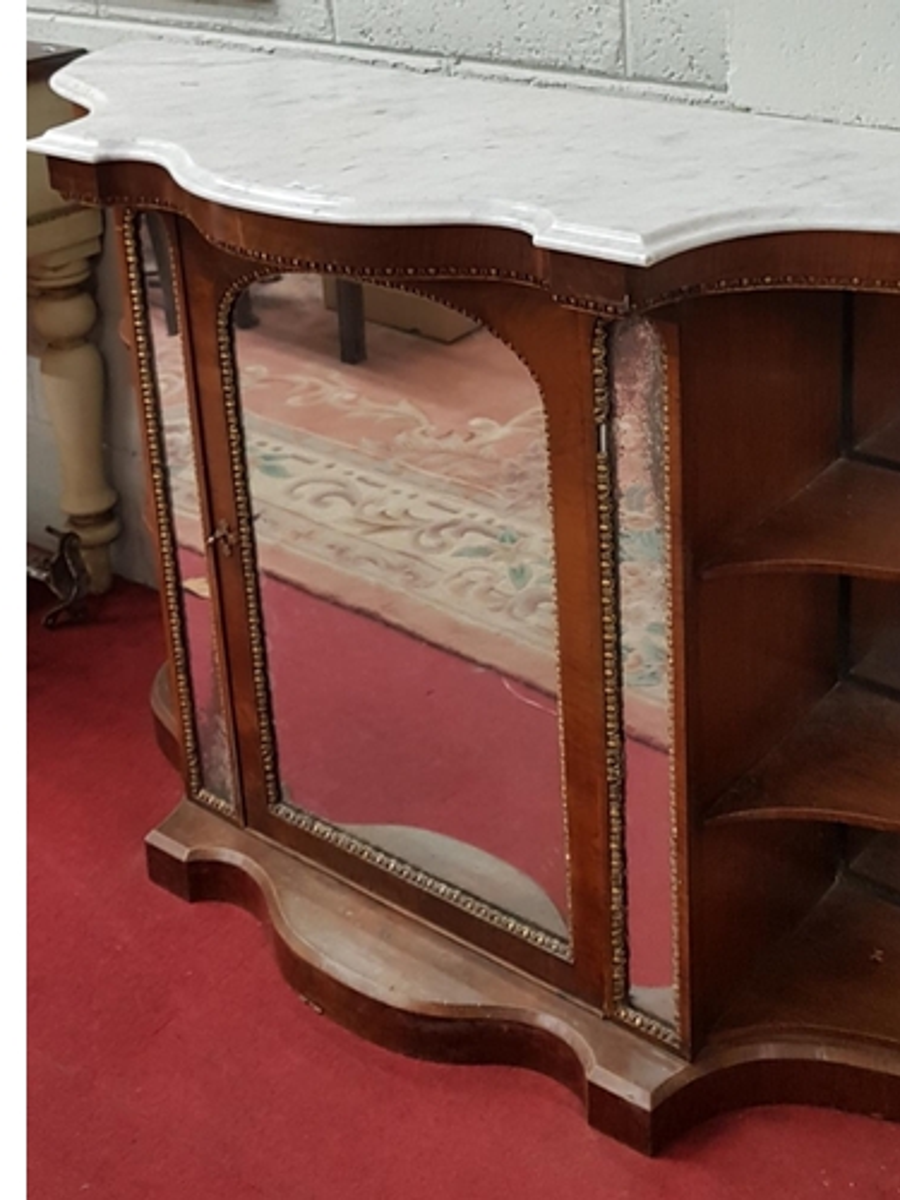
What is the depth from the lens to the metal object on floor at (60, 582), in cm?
297.7
